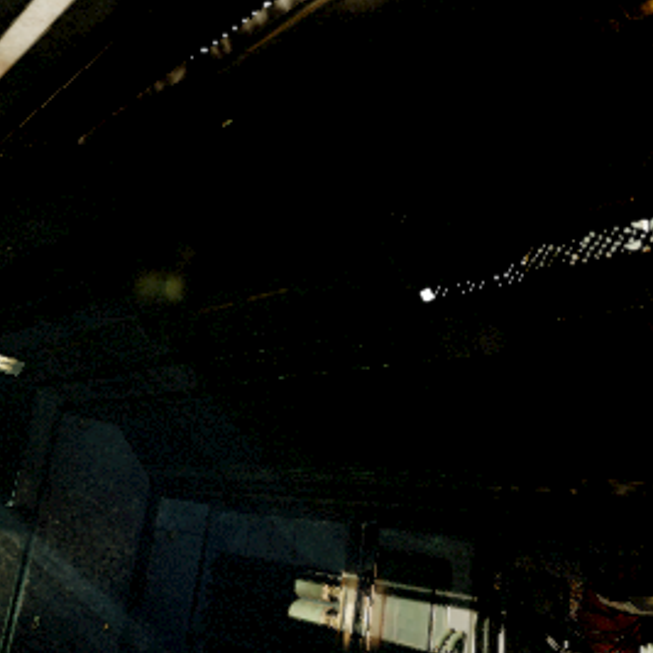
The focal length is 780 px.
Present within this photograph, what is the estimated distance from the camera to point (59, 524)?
10.7m

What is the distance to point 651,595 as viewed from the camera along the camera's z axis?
621 centimetres

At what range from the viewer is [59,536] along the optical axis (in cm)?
1068

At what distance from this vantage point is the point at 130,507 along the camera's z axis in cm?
1143
